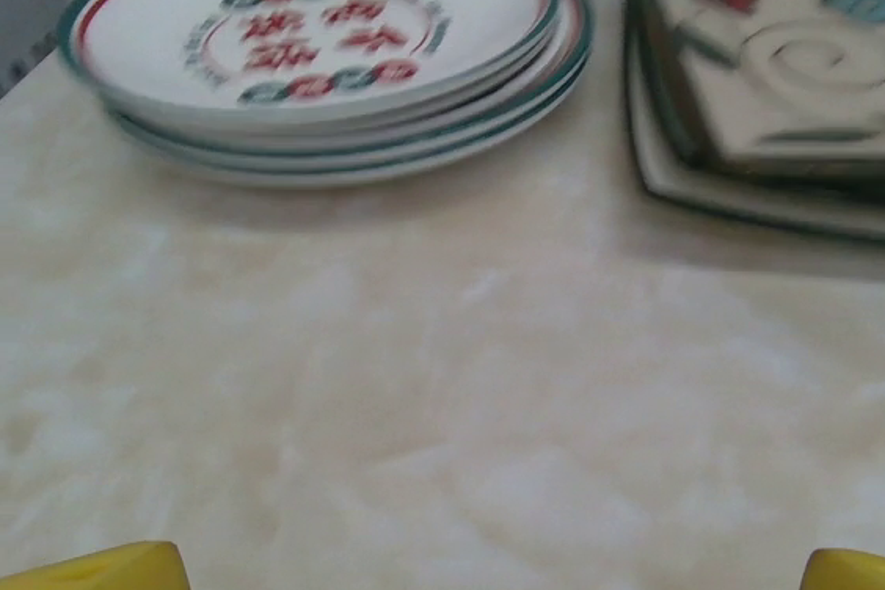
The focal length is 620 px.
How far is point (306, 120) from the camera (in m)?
0.190
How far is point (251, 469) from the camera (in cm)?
15.9
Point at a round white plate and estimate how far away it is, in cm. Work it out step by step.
Location: (217, 49)
Edge pixels: (63, 49), (523, 49)
Apparent span = 523 - 63 = 460 px
Actual span ≈ 15.7 cm
Distance = focal length * actual span / apparent span = 620 * 15.7 / 460 = 21.2 cm
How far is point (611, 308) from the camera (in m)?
0.189
